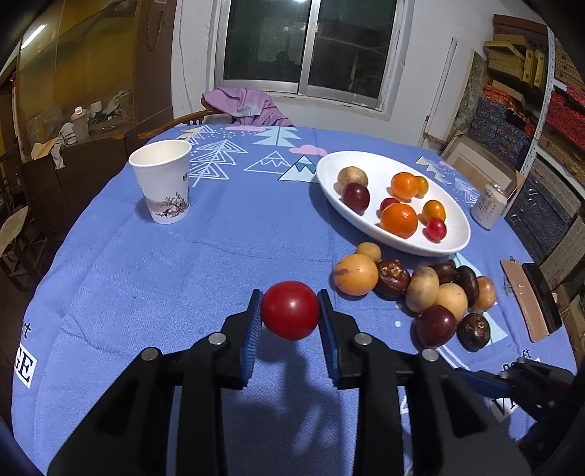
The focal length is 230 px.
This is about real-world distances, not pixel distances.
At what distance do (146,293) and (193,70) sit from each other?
4.455ft

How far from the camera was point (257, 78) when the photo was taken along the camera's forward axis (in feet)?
3.770

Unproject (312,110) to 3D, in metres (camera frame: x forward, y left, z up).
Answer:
(1.198, -0.143, 0.799)

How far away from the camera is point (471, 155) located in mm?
1012

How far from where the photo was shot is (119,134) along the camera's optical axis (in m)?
0.666

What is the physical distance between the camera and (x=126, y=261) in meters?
0.188

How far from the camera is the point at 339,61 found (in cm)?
105.4

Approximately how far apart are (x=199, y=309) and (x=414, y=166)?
1.831 ft

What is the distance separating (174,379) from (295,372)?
107mm

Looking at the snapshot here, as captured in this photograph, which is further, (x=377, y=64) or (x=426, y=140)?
(x=426, y=140)

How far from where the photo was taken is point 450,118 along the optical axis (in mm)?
1108

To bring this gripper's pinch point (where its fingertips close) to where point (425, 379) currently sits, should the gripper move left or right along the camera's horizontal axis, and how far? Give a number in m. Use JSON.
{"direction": "right", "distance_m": 0.043}

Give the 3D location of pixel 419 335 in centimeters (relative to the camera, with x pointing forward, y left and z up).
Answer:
(16.3, -11.6, -8.3)

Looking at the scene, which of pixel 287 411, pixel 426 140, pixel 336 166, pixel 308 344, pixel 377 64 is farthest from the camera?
pixel 426 140

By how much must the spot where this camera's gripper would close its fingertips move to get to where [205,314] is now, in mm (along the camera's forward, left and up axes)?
(39, 68, -25)

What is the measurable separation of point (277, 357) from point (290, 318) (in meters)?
0.075

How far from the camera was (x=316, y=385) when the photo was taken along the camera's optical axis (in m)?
0.139

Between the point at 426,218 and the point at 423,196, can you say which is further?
the point at 423,196

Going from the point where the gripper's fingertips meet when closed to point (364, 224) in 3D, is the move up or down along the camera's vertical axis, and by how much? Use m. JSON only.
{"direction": "up", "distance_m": 0.052}

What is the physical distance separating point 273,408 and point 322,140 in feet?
1.671

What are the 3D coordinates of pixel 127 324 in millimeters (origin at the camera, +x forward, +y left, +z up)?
(144, 137, -70)

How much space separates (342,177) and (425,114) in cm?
144.1

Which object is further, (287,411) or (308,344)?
(308,344)

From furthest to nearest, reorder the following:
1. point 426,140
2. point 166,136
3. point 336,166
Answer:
point 426,140 > point 166,136 > point 336,166

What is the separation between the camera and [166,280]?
185 millimetres

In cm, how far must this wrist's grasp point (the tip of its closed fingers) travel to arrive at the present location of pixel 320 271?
9.3

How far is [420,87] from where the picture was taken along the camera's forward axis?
1020 millimetres
